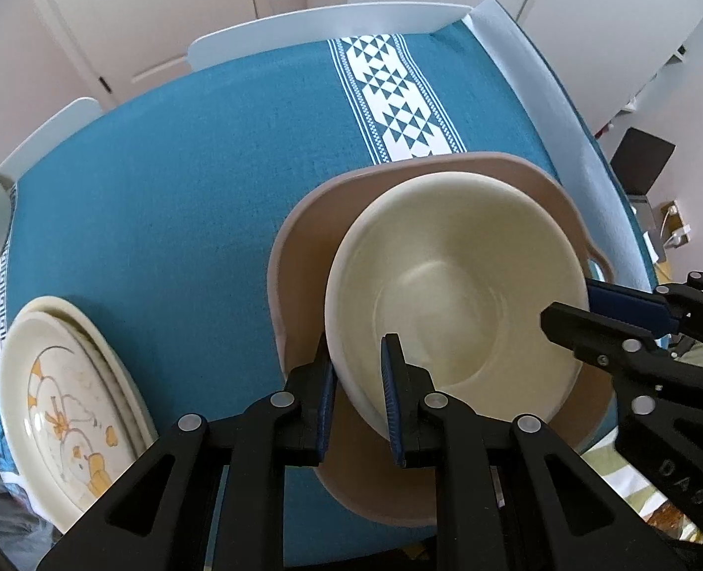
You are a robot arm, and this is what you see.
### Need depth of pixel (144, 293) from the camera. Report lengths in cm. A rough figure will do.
16 cm

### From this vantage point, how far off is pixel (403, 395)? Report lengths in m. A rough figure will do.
0.08 m

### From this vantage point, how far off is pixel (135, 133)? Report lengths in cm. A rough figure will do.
18 cm

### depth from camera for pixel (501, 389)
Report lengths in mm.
138 mm

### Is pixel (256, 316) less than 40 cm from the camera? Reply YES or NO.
YES

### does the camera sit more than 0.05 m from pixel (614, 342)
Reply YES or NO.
YES

